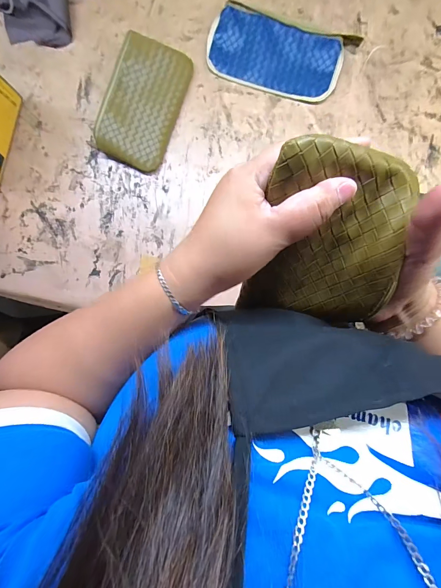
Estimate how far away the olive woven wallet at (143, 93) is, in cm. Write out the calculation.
Opposite edges: (163, 43), (121, 162)
True size ≈ 21.3 cm
Size in pixels = √((163 - 121)² + (162 - 43)²) = 126 px
Focal length ≈ 300 px
Depth = focal length × true size / size in pixels = 300 × 21.3 / 126 = 50.7 cm
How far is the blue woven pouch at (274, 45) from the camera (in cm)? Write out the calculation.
Opposite edges: (208, 35), (340, 72)
True size ≈ 23.3 cm
Size in pixels = √((340 - 208)² + (72 - 35)²) = 137 px
Depth = focal length × true size / size in pixels = 300 × 23.3 / 137 = 51.0 cm
